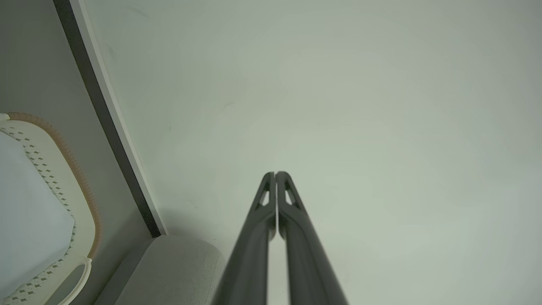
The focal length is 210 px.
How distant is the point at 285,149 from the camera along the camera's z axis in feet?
2.027

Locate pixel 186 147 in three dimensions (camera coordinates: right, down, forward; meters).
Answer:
(-0.258, -0.044, 0.622)

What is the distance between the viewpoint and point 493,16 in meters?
0.420

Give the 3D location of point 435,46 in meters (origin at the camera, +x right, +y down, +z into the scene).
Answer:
(0.377, -0.267, 0.462)

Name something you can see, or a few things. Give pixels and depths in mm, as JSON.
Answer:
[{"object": "basket", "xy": [63, 169], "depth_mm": 355}]

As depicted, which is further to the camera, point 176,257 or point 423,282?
point 423,282

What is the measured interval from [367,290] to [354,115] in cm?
92.8

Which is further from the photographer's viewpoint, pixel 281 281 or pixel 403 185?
pixel 281 281

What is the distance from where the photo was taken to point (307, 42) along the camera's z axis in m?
0.469

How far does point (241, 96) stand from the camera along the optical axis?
53.8cm

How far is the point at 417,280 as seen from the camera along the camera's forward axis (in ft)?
3.084

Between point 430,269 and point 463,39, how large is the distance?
91.7 centimetres

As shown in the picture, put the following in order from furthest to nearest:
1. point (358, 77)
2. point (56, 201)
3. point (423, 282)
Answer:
point (423, 282) → point (358, 77) → point (56, 201)

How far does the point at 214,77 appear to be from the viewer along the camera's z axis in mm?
514

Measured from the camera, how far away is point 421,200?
2.290ft

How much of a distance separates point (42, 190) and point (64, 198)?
3.6 centimetres

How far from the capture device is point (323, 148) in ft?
2.011

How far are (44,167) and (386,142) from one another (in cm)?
78.1
